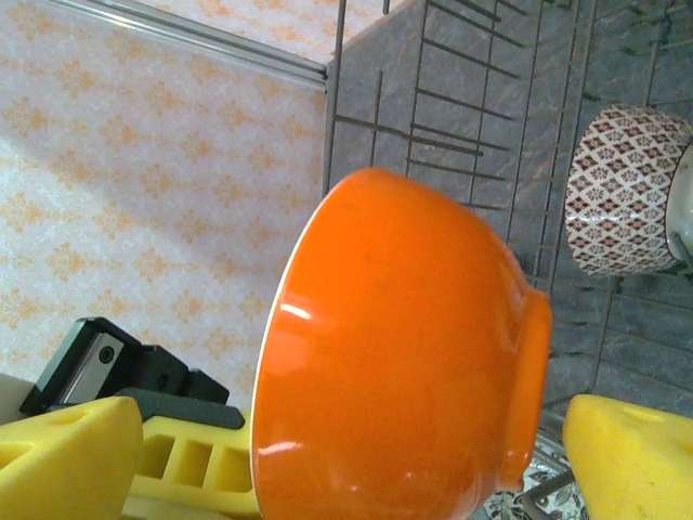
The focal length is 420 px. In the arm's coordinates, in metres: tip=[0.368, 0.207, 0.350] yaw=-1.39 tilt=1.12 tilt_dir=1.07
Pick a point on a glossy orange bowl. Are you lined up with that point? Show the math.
Glossy orange bowl: pixel (403, 365)
Where the gripper would land if it went straight down: (352, 415)
Error right in the picture ≈ 0.013 m
Error up in the picture ≈ 0.012 m
Picture right, in the arm's axes = (cos(yaw), sin(yaw)) = (cos(-1.39), sin(-1.39)) = (0.180, -0.984)
Picture up, in the arm's axes = (-sin(yaw), cos(yaw)) = (0.984, 0.180)
Move = error right × picture right + error up × picture up = 0.013 × (0.180, -0.984) + 0.012 × (0.984, 0.180) = (0.014, -0.011) m
Target = tip + move = (0.368, 0.207) + (0.014, -0.011) = (0.382, 0.196) m
Length of the move = √(0.014² + (-0.011)²) = 0.018 m
Lined up (within 0.02 m)? 0.018 < 0.02, so yes
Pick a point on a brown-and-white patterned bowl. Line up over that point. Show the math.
Brown-and-white patterned bowl: pixel (631, 146)
Where the gripper would land if it went straight down: (352, 415)
Error right in the picture ≈ -0.026 m, after correcting for the viewing angle (in raw pixels, the point is right of the landing spot)
Error up in the picture ≈ 0.120 m
Picture right, in the arm's axes = (cos(yaw), sin(yaw)) = (cos(-1.39), sin(-1.39)) = (0.180, -0.984)
Picture up, in the arm's axes = (-sin(yaw), cos(yaw)) = (0.984, 0.180)
Move = error right × picture right + error up × picture up = -0.026 × (0.180, -0.984) + 0.120 × (0.984, 0.180) = (0.113, 0.047) m
Target = tip + move = (0.368, 0.207) + (0.113, 0.047) = (0.481, 0.254) m
Length of the move = √(0.113² + 0.047²) = 0.122 m
Lined up before the move (within 0.02 m)? 0.122 ≥ 0.02, so no
